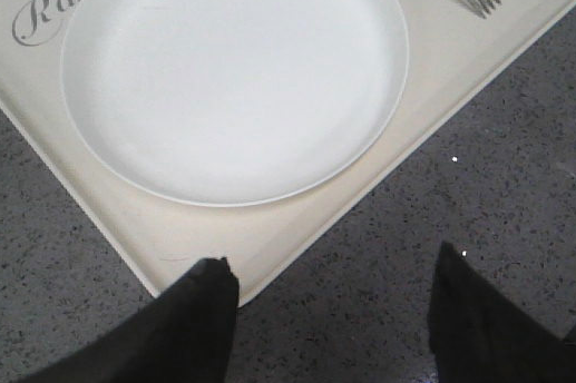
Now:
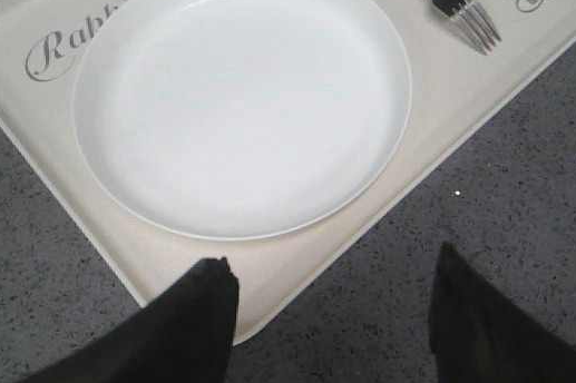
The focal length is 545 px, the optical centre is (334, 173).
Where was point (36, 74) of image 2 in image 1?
[23, 38]
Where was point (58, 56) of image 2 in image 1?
[45, 20]
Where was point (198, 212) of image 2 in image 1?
[192, 178]
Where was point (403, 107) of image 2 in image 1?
[400, 72]
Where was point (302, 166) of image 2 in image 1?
[297, 132]
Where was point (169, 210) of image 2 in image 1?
[162, 177]
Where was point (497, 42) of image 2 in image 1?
[497, 6]
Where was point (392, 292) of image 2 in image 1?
[388, 258]
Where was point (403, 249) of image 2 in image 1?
[400, 216]
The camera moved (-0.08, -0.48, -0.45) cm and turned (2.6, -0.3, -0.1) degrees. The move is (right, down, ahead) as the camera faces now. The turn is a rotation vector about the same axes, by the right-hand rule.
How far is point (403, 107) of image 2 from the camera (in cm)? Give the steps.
In image 1: (400, 72)
Lens distortion: small
Without the rotation = (400, 72) rotated by (-2.6, 0.3, 0.1) degrees = (403, 97)
Disparity in y = 97 - 107 = -10 px
Pixels from centre = 97 - 173 = -76 px
Depth = (focal length * move down - pixels from centre * move ahead) / disparity = (545 * (-0.48) - (-76) * (-0.45)) / (-10) = (-261.6 - 34.2) / (-10) = -295.8 / (-10) = 29.6 cm
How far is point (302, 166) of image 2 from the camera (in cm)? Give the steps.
In image 1: (297, 132)
Lens distortion: small
Without the rotation = (297, 132) rotated by (-2.6, 0.3, 0.1) degrees = (300, 157)
Disparity in y = 157 - 166 = -9 px, too small to triangulate
Depth by eye: about 29.7 cm
